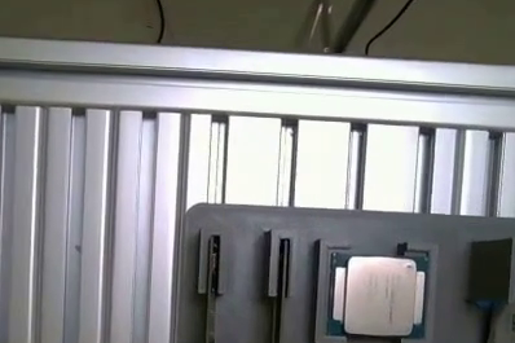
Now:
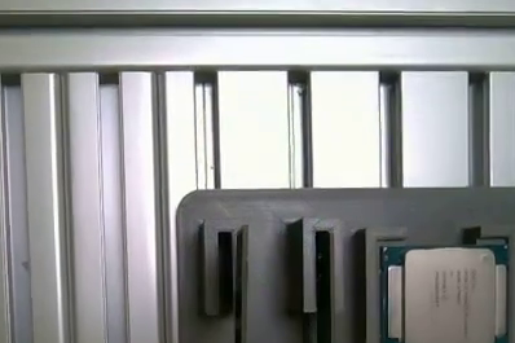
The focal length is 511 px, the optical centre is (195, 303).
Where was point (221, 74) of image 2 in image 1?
[232, 118]
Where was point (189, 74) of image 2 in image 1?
[208, 116]
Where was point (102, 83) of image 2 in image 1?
[144, 119]
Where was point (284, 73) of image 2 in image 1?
[278, 119]
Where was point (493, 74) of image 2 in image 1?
[439, 130]
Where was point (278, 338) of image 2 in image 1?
[255, 314]
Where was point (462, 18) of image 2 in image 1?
[417, 85]
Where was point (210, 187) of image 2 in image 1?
[216, 199]
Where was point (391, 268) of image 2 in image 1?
[338, 269]
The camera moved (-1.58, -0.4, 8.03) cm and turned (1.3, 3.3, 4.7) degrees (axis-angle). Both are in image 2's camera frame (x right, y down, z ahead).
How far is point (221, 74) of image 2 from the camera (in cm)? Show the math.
Match in image 1: (232, 118)
Lens distortion: small
Corrected for the turn = (232, 118) rotated by (-1.3, -3.3, -4.7) degrees = (188, 130)
Shift in y = 130 - 74 = 56 px
Pixels from centre = 130 - 303 = -173 px
Depth = (focal length * move down - pixels from centre * move ahead) / shift = (511 * (-0.4) - (-173) * 8.03) / 56 = (-204.4 - (-1389.19)) / 56 = 1184.79 / 56 = 21.2 cm
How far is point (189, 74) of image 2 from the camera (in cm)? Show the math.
Match in image 1: (208, 116)
Lens distortion: small
Corrected for the turn = (208, 116) rotated by (-1.3, -3.3, -4.7) degrees = (164, 130)
Shift in y = 130 - 74 = 56 px
Pixels from centre = 130 - 303 = -173 px
Depth = (focal length * move down - pixels from centre * move ahead) / shift = (511 * (-0.4) - (-173) * 8.03) / 56 = (-204.4 - (-1389.19)) / 56 = 1184.79 / 56 = 21.2 cm
